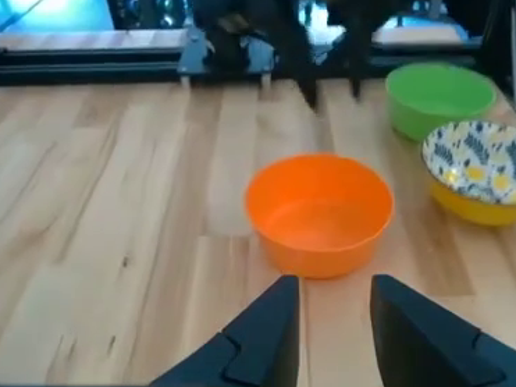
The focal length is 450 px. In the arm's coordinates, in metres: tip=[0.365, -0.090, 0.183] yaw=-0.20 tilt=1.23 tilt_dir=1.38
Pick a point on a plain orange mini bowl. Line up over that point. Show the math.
Plain orange mini bowl: at (319, 199)
Where the gripper would land: below the image
Gap right in the image: about 0.002 m
Gap up in the image: about 0.265 m
Image right, in the arm's axes = (cos(yaw), sin(yaw)) = (cos(-0.20), sin(-0.20)) = (0.980, -0.199)
Image up, in the arm's axes = (-sin(yaw), cos(yaw)) = (0.199, 0.980)
Move = gap right * image right + gap up * image up = 0.002 * (0.980, -0.199) + 0.265 * (0.199, 0.980) = (0.055, 0.259) m
New position = tip + move = (0.365, -0.090) + (0.055, 0.259) = (0.420, 0.169) m
Distance to move = sqrt(0.055^2 + 0.259^2) = 0.265 m
Lined up already (within 0.02 m)? 0.265 >= 0.02, so no
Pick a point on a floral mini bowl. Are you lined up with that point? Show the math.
Floral mini bowl: at (495, 166)
Where the gripper would land: below the image
Gap right in the image: about 0.173 m
Gap up in the image: about 0.293 m
Image right, in the arm's axes = (cos(yaw), sin(yaw)) = (cos(-0.20), sin(-0.20)) = (0.980, -0.199)
Image up, in the arm's axes = (-sin(yaw), cos(yaw)) = (0.199, 0.980)
Move = gap right * image right + gap up * image up = 0.173 * (0.980, -0.199) + 0.293 * (0.199, 0.980) = (0.228, 0.253) m
New position = tip + move = (0.365, -0.090) + (0.228, 0.253) = (0.593, 0.163) m
Distance to move = sqrt(0.228^2 + 0.253^2) = 0.341 m
Lined up (within 0.02 m)? 0.341 >= 0.02, so no
